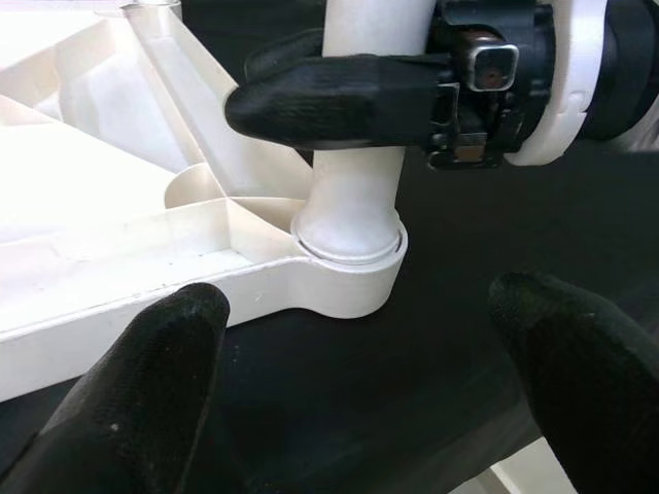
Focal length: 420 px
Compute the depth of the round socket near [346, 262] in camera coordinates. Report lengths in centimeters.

Somewhere near 18.7 centimeters.

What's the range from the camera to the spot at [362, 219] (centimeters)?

Around 18.0 centimeters.

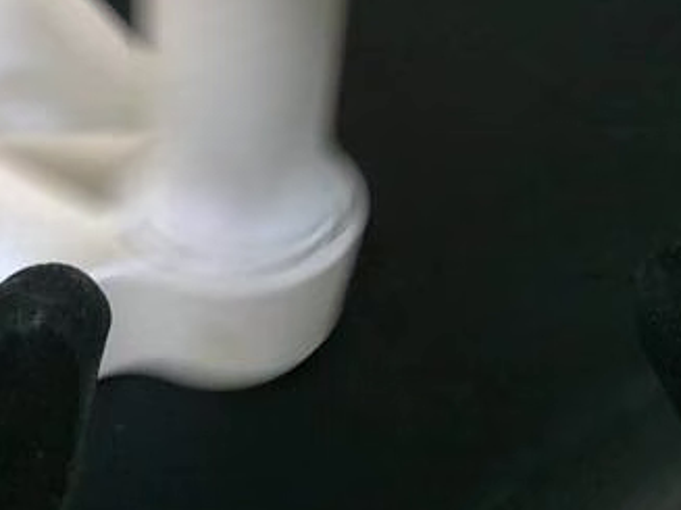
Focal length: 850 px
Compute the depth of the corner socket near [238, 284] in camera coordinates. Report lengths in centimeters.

Somewhere near 18.8 centimeters.

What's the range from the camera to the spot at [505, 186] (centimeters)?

Around 27.8 centimeters.

